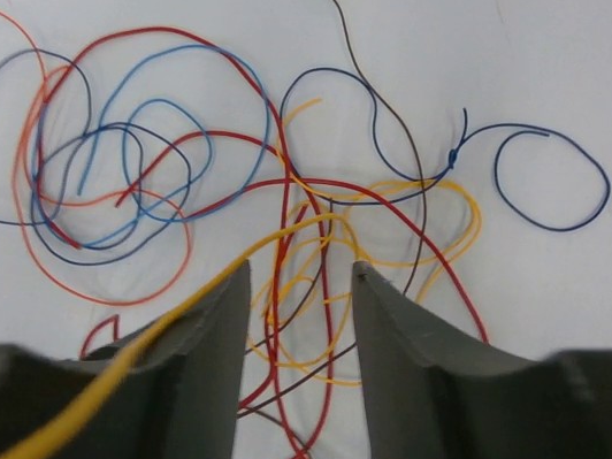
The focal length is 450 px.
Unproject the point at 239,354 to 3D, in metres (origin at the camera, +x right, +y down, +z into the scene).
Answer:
(-0.017, 0.033, 0.119)

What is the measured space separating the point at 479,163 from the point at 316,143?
4.30 inches

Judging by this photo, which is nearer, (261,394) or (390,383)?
(390,383)

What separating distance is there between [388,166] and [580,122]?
0.423ft

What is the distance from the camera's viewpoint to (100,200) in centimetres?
32.4

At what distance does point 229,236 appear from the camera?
30.7 cm

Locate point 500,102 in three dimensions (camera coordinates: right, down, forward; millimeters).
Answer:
(132, -86, 302)

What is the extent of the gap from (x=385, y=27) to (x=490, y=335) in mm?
224

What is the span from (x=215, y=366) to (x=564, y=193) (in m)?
0.27

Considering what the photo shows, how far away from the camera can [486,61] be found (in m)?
0.31

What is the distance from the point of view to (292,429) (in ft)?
0.91

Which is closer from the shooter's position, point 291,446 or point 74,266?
point 291,446

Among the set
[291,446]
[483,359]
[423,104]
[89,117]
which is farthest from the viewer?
[89,117]

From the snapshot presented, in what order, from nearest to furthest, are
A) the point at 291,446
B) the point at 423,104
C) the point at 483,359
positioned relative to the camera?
the point at 483,359
the point at 291,446
the point at 423,104

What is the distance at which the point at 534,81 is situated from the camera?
0.991 ft

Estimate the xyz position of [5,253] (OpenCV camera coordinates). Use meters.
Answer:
(-0.221, 0.018, 0.325)

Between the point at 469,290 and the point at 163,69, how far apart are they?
271 mm

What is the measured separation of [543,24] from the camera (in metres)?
0.31

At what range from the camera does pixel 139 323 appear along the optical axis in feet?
0.99

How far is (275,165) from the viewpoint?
0.31 meters

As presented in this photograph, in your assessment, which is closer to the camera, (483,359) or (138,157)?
(483,359)

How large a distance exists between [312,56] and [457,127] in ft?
0.38

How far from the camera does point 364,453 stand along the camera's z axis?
0.27 m
